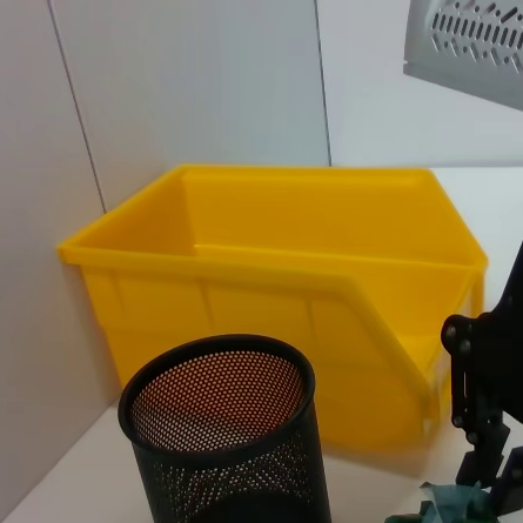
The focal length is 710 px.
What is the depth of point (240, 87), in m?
0.60
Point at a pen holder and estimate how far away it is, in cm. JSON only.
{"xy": [226, 458], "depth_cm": 26.1}
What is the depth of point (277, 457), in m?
0.27
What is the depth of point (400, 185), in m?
0.44
